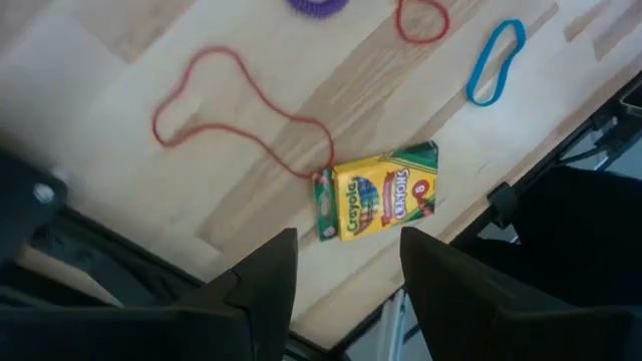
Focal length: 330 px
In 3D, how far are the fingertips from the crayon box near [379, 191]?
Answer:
~17.3 centimetres
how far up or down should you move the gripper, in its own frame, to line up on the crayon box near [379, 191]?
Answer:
4.5 centimetres down
